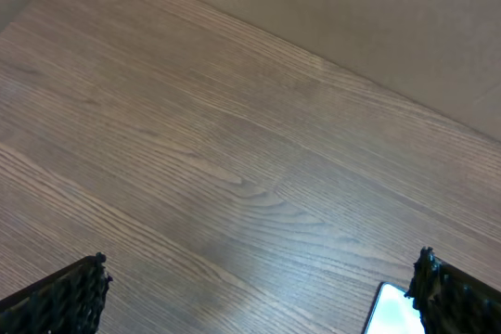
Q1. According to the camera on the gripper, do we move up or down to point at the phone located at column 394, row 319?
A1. down

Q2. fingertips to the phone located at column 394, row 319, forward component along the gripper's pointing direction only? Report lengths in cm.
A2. 19.4

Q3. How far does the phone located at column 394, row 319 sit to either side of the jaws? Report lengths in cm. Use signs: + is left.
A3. -19.0

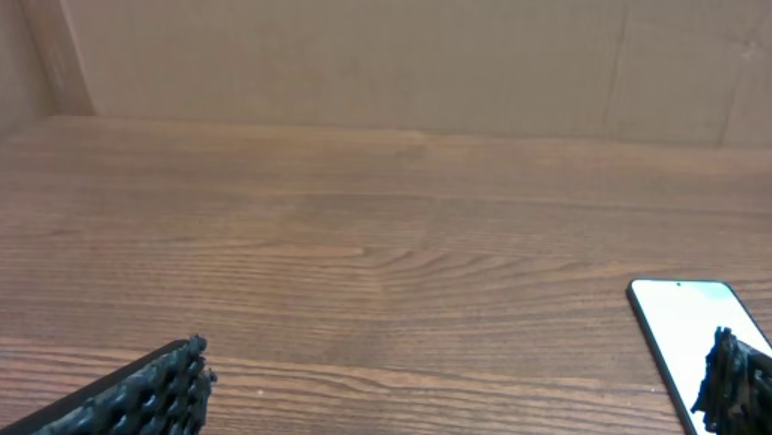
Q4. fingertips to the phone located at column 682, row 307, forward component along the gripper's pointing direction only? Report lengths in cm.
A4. 20.1

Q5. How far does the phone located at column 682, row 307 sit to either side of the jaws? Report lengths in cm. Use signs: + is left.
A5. -17.0

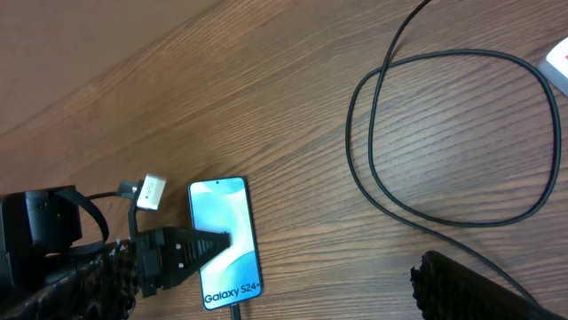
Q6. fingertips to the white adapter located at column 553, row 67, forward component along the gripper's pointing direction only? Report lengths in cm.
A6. 20.5

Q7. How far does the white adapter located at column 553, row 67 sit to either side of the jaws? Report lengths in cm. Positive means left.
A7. -24.9

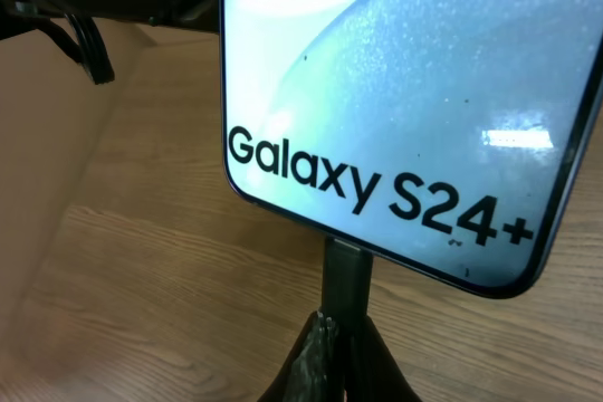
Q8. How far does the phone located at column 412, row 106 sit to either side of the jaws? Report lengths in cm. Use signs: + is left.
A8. -1.1

